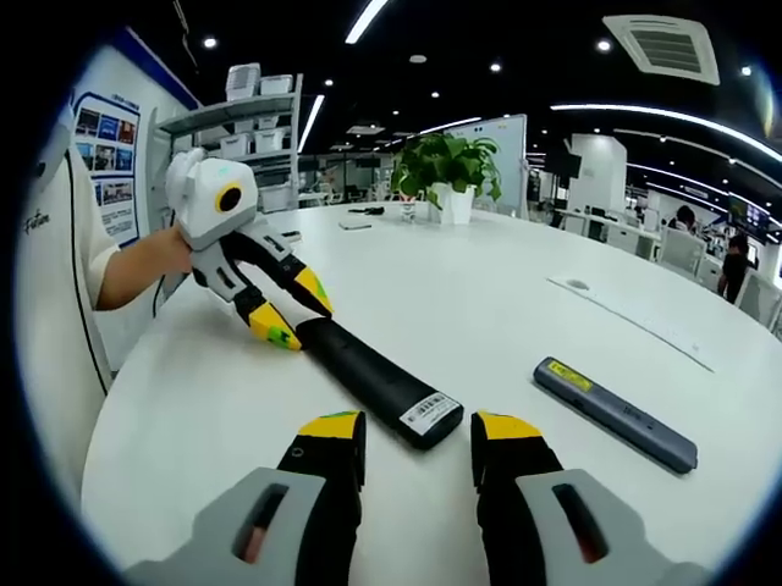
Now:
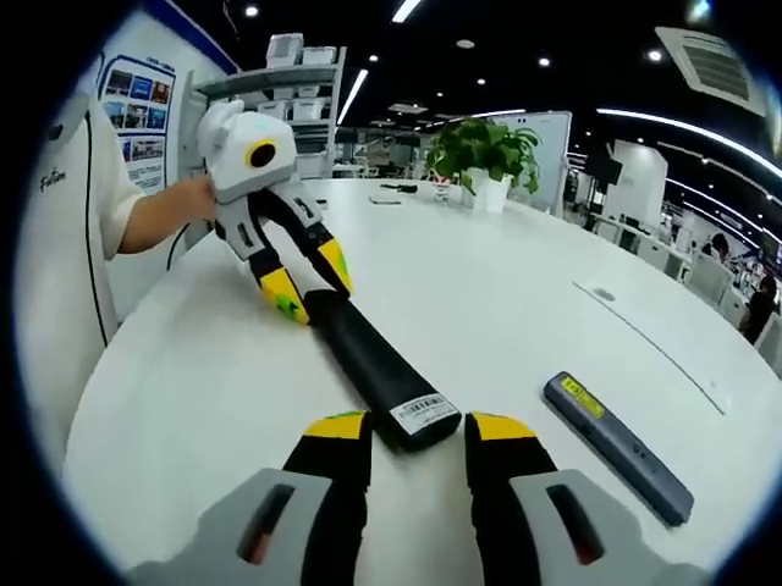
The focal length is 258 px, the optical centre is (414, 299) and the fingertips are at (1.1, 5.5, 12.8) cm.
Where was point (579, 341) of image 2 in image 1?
[559, 329]
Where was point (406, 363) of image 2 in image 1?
[399, 368]
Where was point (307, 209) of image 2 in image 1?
[276, 244]
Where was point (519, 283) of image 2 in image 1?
[494, 286]
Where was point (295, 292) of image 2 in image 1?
[283, 322]
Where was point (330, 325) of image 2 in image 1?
[324, 347]
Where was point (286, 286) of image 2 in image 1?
[274, 318]
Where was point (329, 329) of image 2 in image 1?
[323, 350]
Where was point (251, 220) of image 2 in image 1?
[227, 263]
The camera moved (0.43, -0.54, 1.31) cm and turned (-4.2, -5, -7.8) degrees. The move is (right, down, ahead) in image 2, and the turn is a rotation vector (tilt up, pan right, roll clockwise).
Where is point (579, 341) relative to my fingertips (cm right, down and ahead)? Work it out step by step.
In image 1: (559, 329)
Lens distortion: too large to triangulate
Depth by eye ≈ 21.9 cm
Right of the camera ≈ 16.7 cm
Down from the camera ≈ 4.2 cm
Offset = (right, down, depth) − fingertips = (16.7, 4.2, 21.9) − (1.1, 5.5, 12.8) = (15.6, -1.3, 9.1) cm
Is that point where the fingertips would close? no
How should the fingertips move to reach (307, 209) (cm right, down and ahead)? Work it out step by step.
In image 1: (276, 244)
Lens distortion: too large to triangulate
Depth by eye ≈ 20.4 cm
Right of the camera ≈ -9.4 cm
Down from the camera ≈ -8.0 cm
Offset = (right, down, depth) − fingertips = (-9.4, -8.0, 20.4) − (1.1, 5.5, 12.8) = (-10.5, -13.5, 7.6) cm
Is that point where the fingertips would close? no
